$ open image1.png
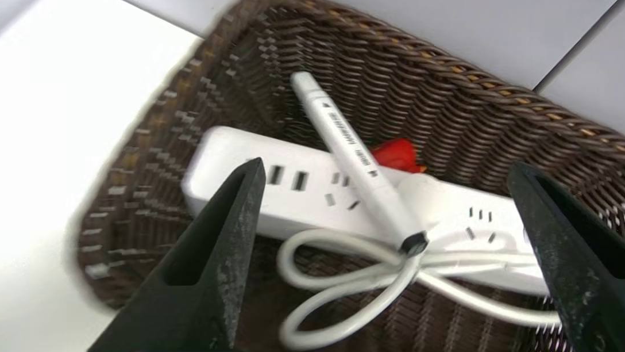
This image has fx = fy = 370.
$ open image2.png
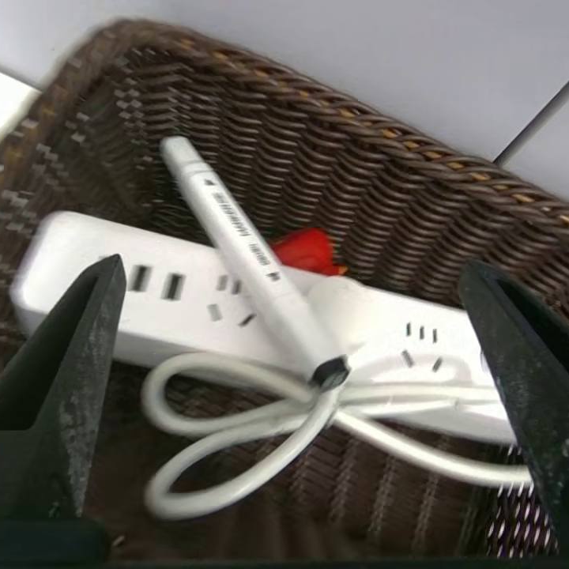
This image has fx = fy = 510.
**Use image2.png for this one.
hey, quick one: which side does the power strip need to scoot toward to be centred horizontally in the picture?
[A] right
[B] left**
B

